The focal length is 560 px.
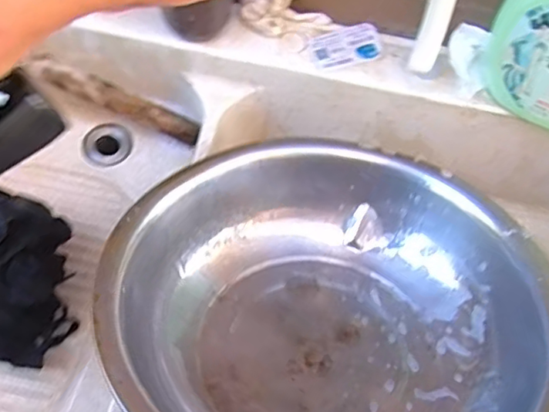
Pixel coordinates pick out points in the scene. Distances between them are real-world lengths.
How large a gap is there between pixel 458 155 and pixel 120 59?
0.468m

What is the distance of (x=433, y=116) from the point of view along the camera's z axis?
2.313 ft

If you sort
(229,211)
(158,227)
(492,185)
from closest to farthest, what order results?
(158,227) < (229,211) < (492,185)

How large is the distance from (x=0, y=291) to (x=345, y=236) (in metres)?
0.380

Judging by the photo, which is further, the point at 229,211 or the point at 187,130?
the point at 187,130

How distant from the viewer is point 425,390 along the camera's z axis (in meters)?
0.559

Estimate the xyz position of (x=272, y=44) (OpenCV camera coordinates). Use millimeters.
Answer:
(-2, -196, 684)

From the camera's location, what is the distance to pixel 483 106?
2.225ft

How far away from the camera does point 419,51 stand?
53.4 centimetres

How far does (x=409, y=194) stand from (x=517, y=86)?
0.167m

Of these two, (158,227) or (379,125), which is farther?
(379,125)

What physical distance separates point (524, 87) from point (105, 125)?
52.3cm

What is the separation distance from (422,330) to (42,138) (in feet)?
1.546

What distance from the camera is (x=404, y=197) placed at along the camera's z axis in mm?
654

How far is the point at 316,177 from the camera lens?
67.0cm

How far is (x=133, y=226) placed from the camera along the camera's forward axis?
1.784 ft

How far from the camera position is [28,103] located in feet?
0.794

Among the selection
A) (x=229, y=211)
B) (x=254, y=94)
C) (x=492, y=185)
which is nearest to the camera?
(x=229, y=211)

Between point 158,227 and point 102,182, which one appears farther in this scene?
point 102,182

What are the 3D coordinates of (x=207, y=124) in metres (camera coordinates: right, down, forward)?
(-0.085, -0.103, 0.712)

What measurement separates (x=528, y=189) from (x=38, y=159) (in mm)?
676

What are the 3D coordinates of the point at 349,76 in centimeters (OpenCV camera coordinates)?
(8.9, -15.4, 67.3)

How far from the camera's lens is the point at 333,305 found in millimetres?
632
